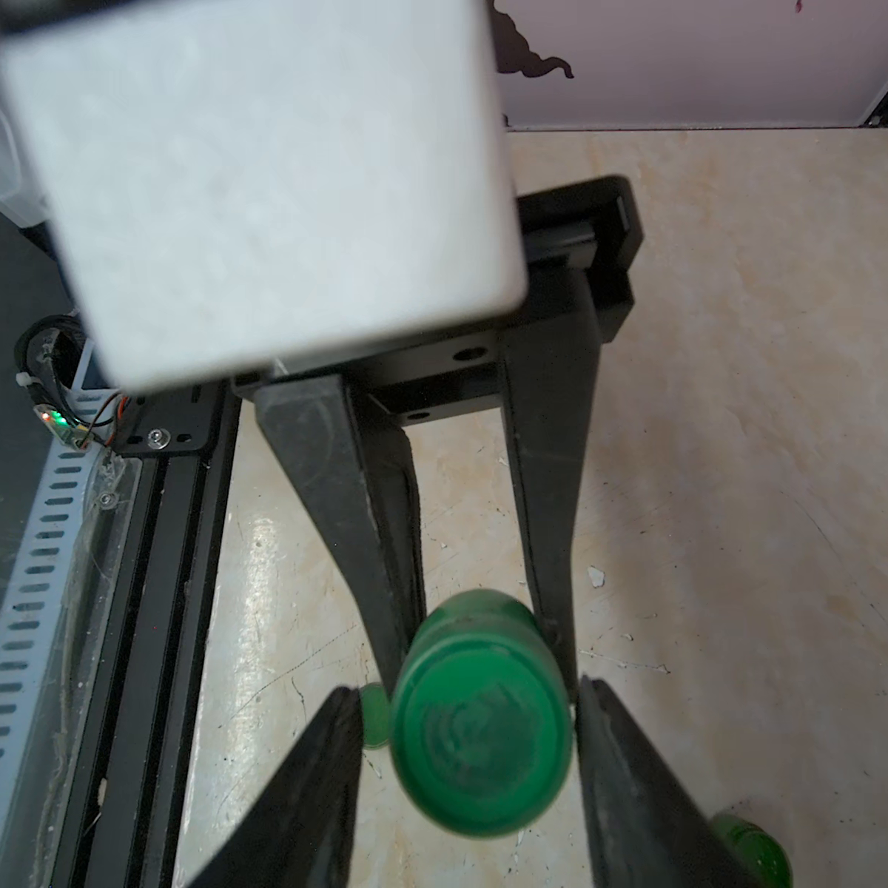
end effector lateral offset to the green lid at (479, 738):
0.2 centimeters to the right.
